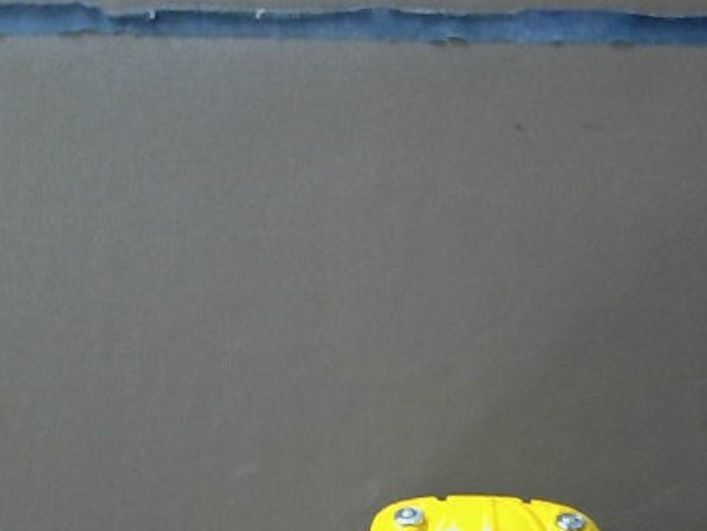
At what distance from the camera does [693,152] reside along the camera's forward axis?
0.19m

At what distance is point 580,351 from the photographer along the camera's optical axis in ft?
0.59

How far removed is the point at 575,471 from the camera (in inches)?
6.81

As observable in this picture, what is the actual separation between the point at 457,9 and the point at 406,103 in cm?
2.8

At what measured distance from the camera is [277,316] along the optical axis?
0.19 meters

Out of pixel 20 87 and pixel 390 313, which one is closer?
pixel 390 313

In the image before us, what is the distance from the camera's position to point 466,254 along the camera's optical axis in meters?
0.19

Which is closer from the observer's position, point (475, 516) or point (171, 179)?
point (475, 516)

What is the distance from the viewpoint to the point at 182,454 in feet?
0.59

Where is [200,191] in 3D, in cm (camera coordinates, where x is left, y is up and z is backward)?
(3.6, 1.7, -19.8)

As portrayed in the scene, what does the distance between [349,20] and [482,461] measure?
11.2 cm

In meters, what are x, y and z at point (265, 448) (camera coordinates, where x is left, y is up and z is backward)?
(0.019, -0.040, -0.180)

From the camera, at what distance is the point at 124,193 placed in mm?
200

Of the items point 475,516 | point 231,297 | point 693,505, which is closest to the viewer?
point 475,516

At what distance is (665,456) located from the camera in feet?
0.57

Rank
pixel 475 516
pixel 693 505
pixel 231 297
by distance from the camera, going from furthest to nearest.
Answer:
pixel 231 297, pixel 693 505, pixel 475 516

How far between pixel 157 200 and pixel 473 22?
0.289 feet

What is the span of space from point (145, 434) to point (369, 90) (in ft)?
0.31

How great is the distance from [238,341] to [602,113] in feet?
0.33

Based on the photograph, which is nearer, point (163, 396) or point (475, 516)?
point (475, 516)

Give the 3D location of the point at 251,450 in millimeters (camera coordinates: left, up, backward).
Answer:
(22, -41, -180)

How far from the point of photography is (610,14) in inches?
8.01

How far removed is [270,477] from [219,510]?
0.042 ft
